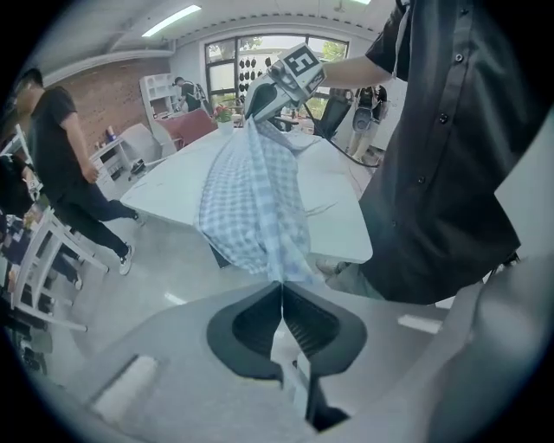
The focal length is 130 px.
Looking through the camera, pixel (351, 254) is about 22 centimeters away.
The distance from the camera to pixel (320, 100) is 258 centimeters.
The vector from pixel (320, 100) to pixel (351, 254) has a length of 394 centimeters.
Comparing pixel (345, 232) and pixel (199, 181), the more distant object is pixel (199, 181).
Along the camera's viewing axis, pixel (223, 186) is 30 centimeters out.
